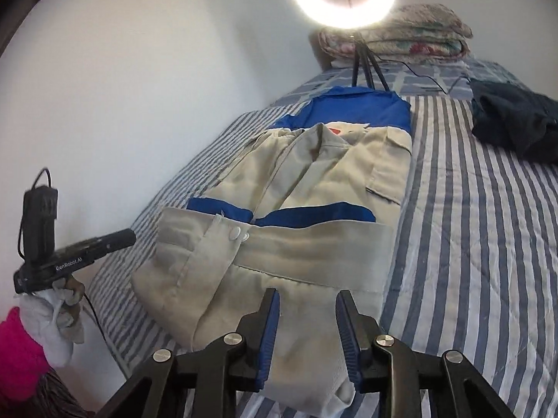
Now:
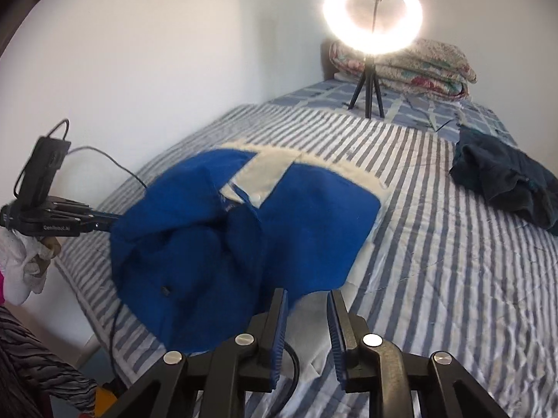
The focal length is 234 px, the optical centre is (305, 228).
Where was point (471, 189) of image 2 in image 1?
[499, 146]
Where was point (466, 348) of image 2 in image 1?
[528, 341]
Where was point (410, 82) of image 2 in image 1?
[409, 52]
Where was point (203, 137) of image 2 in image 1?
[208, 155]
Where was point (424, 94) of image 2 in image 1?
[426, 60]
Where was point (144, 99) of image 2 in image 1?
[139, 132]
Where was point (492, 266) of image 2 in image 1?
[543, 231]
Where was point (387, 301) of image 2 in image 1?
[426, 300]
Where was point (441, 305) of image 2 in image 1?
[493, 292]
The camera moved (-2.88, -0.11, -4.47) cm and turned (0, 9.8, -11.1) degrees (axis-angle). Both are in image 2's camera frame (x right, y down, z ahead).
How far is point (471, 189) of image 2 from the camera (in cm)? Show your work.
Same point in image 1: (499, 146)
Lens distortion: too large to triangulate
Estimated depth ≈ 36.5 cm
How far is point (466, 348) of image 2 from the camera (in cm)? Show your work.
Same point in image 1: (528, 341)
Lens distortion: too large to triangulate
Estimated depth ≈ 18.1 cm
